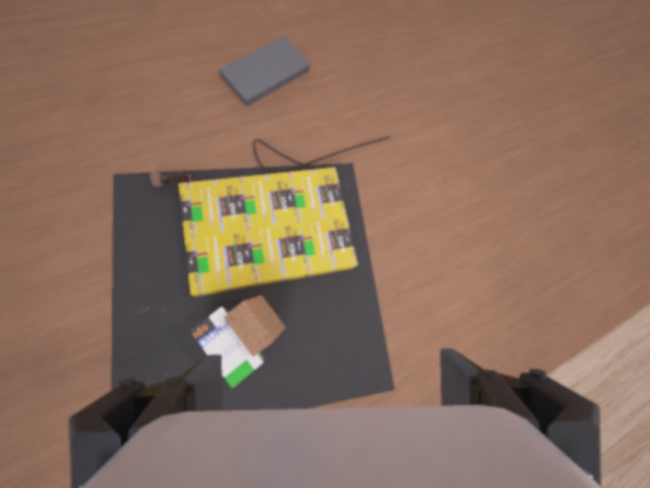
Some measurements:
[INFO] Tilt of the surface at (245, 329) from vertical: 75°
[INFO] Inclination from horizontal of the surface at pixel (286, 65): 0°
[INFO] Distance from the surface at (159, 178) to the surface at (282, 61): 284 mm
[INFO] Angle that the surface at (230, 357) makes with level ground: 0°
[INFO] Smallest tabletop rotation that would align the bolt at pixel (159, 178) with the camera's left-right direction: 7°
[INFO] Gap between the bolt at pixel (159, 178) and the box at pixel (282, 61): 151 mm
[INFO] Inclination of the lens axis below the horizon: 72°
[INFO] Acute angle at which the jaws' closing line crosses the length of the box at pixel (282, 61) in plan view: 40°
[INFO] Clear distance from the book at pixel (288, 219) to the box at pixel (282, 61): 137 mm
